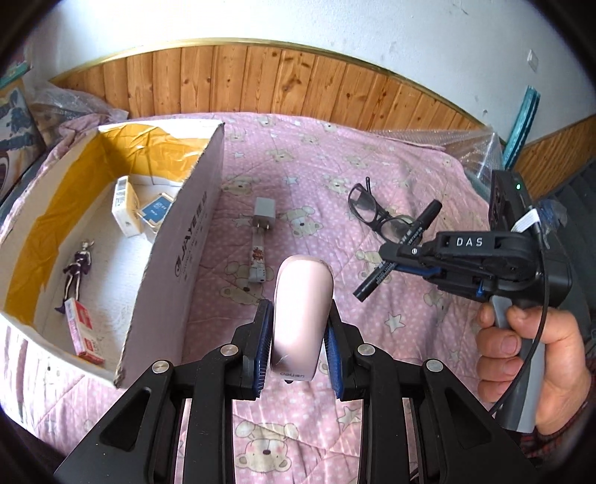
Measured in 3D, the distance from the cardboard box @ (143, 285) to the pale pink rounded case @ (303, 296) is 9 cm.
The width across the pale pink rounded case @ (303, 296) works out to 2 cm.
